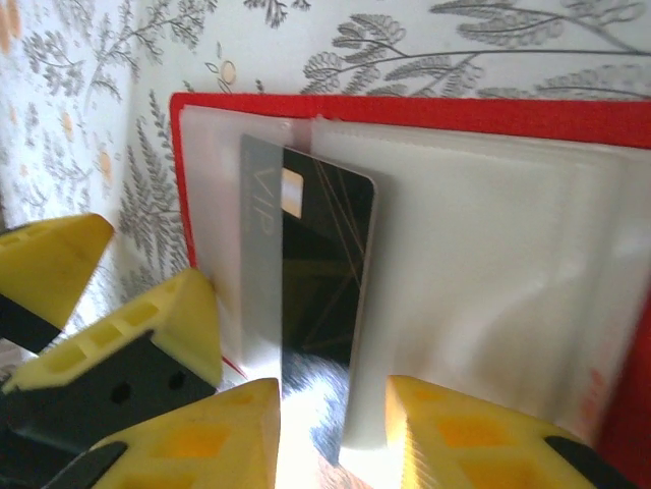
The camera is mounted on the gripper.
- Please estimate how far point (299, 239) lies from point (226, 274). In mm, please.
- Around 49 mm.
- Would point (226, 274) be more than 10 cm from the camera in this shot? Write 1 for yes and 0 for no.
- 1
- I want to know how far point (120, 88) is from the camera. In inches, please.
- 7.3 in from the camera.
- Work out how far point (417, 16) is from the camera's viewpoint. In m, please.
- Point (417, 16) sits about 0.084 m away.
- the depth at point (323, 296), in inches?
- Roughly 4.4 in from the viewpoint.
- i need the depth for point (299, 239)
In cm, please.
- Roughly 11.3 cm.
